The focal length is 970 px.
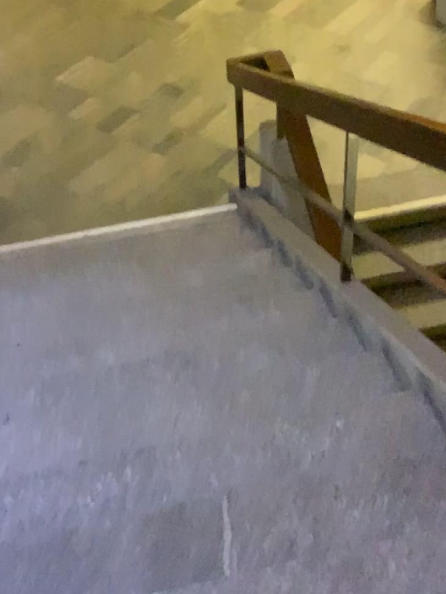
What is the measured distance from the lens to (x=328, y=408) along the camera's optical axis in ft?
9.80

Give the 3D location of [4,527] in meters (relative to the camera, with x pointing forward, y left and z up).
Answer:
(2.60, 0.58, -0.61)

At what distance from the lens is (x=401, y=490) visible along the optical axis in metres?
2.52

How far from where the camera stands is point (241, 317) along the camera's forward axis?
12.5 ft

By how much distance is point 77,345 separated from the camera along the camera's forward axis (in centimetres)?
376

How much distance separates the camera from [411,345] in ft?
10.0

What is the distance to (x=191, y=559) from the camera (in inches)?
93.3

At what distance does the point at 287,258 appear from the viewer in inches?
174

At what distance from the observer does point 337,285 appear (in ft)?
13.0

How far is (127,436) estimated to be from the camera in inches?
118
